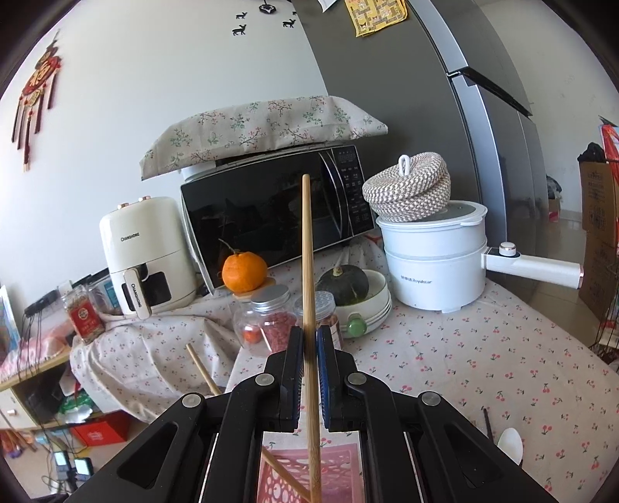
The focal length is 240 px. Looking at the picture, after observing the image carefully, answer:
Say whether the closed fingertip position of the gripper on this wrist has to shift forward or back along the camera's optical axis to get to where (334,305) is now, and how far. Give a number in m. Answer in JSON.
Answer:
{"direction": "forward", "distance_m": 0.208}

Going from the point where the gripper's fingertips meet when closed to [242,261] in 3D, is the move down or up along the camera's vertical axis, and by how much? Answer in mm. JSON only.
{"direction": "up", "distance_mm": 55}

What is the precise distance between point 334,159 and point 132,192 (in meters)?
0.678

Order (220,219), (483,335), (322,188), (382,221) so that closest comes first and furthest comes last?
(483,335)
(382,221)
(220,219)
(322,188)

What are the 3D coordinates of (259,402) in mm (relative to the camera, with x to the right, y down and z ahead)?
(-17, 44, 71)

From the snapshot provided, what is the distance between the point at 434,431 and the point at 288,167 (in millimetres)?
547

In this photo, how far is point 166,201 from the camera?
1.654 feet

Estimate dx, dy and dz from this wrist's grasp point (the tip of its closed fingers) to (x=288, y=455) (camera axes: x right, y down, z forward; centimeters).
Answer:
(-1.9, 10.6, 1.6)

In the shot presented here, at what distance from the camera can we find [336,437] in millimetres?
239

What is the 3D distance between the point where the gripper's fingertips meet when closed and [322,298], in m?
0.214

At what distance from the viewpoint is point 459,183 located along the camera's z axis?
1.642ft

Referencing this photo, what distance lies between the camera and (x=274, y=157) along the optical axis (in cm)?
48.7

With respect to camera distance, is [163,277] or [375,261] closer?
[163,277]

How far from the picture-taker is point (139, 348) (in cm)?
44.0

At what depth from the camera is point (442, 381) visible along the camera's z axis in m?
0.268

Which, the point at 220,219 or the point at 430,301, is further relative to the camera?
the point at 220,219

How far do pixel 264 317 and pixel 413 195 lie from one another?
288 millimetres

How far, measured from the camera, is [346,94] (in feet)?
2.304

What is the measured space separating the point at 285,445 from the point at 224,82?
41.81 inches

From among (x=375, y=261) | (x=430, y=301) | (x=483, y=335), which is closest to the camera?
(x=483, y=335)

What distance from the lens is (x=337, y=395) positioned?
0.074 m

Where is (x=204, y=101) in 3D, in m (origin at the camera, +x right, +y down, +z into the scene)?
(-0.390, -0.623, 0.640)

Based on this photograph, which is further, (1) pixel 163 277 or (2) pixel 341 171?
(2) pixel 341 171

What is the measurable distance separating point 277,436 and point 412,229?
14.52 inches

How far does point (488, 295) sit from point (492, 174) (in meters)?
0.283

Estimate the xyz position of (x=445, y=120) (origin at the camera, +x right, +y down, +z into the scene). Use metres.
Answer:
(0.342, -0.388, 0.444)

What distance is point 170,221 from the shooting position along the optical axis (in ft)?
1.680
